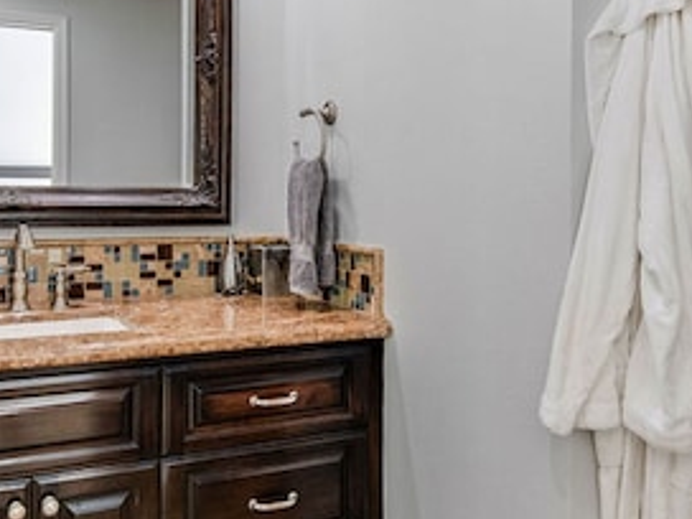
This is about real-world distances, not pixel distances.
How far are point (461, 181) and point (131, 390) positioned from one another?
873 millimetres

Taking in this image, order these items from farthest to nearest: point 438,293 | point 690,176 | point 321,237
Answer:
1. point 321,237
2. point 438,293
3. point 690,176

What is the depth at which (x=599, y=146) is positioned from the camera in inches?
53.7

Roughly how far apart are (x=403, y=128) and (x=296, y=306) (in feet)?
2.10

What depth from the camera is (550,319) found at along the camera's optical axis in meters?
1.45

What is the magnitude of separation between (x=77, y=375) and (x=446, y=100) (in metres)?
1.03

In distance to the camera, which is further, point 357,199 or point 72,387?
point 357,199

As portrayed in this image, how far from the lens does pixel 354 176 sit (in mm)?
2039

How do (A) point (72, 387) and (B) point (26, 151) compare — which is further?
(B) point (26, 151)

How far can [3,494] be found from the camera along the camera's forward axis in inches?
57.1

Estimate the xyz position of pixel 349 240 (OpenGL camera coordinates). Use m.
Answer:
(0.00, 0.06, -2.08)

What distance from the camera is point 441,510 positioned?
5.77 feet

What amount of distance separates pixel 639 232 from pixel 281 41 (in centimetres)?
147

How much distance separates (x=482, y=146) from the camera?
62.4 inches

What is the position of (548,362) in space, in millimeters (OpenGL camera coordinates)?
(378, -193, -1450)

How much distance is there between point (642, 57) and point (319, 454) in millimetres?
1152

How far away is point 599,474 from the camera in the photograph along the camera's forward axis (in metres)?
1.45

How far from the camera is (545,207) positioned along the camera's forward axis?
1.44m

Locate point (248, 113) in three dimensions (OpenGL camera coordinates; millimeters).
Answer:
(-334, 491, -2352)

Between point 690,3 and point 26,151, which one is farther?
point 26,151

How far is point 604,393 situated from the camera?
53.0 inches

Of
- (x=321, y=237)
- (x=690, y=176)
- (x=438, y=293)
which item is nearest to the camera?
(x=690, y=176)

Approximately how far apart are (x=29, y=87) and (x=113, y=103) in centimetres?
25
